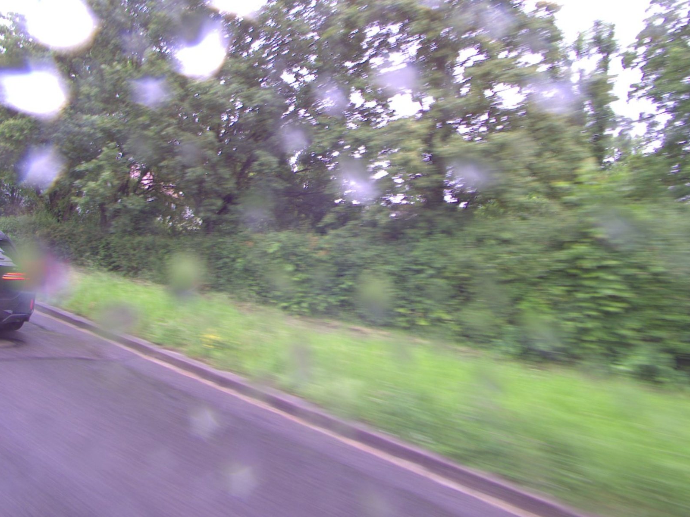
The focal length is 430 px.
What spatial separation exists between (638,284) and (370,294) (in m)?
5.30

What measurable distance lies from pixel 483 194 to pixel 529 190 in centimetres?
101

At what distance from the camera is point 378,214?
34.0ft

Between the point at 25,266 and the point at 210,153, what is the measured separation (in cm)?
640

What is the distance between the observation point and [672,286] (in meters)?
7.35

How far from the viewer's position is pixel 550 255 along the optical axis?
335 inches

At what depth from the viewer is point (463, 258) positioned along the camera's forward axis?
914 centimetres

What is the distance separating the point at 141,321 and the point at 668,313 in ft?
29.0

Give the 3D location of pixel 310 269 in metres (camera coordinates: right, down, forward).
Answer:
(-0.91, 0.29, 11.18)

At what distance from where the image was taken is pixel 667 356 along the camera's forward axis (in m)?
7.33

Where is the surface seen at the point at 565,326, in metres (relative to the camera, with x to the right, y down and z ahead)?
(4.10, 1.22, 8.07)

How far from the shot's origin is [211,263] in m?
13.2

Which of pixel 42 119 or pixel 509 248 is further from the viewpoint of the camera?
pixel 42 119

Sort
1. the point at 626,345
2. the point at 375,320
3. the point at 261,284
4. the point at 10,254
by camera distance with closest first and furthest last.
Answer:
the point at 10,254 < the point at 626,345 < the point at 375,320 < the point at 261,284

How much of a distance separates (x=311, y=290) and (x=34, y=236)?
15789 millimetres

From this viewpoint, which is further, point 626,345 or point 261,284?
point 261,284

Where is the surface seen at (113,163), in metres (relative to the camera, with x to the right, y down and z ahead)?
(-6.50, -2.56, 11.76)

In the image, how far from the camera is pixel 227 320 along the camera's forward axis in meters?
7.44

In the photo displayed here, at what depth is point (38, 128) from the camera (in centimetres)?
1346

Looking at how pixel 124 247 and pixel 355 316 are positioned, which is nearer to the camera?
pixel 355 316

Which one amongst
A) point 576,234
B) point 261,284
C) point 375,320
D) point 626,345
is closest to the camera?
point 626,345

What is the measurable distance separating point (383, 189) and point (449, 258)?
2136 mm

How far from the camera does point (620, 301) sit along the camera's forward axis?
25.5 ft
